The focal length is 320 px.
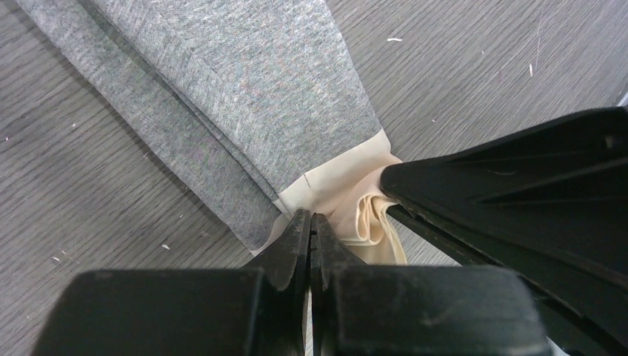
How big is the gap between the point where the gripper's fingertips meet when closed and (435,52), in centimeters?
11.5

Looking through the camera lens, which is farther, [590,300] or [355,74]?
[355,74]

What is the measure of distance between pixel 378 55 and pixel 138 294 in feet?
0.504

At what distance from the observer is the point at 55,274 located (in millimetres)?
111

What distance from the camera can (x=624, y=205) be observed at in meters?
0.089

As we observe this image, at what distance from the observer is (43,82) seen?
0.331 ft

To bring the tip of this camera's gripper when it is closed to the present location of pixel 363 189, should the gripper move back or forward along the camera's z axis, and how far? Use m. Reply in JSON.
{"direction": "back", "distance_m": 0.021}

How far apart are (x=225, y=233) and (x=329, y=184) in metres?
0.050

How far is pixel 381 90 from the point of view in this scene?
16.2 centimetres

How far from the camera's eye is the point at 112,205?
0.116m

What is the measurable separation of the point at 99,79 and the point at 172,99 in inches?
0.89

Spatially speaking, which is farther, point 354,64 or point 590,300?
point 354,64

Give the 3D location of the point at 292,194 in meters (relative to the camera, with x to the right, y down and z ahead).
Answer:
(-0.009, 0.006, 0.139)

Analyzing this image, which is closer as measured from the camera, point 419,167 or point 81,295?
point 81,295

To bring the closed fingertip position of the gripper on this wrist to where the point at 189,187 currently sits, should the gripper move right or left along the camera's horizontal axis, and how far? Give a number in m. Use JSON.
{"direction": "left", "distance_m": 0.047}

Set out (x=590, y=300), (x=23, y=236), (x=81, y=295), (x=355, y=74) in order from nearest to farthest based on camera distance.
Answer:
(x=81, y=295) → (x=590, y=300) → (x=23, y=236) → (x=355, y=74)

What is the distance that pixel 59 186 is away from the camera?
0.107 m

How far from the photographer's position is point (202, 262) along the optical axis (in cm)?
13.5

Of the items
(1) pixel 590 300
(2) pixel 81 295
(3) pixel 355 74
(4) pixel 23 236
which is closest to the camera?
(2) pixel 81 295

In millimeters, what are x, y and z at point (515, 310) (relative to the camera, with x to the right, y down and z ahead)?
(20, 13, 31)

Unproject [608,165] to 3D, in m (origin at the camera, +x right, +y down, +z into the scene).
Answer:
(0.083, -0.004, 0.089)

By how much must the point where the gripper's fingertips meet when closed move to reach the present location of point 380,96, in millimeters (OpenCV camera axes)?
(36, -60, 13)

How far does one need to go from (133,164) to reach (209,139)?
1.13 inches

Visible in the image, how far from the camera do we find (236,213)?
0.438ft

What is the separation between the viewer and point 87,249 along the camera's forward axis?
0.114 m

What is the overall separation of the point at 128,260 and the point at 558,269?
13.9 centimetres
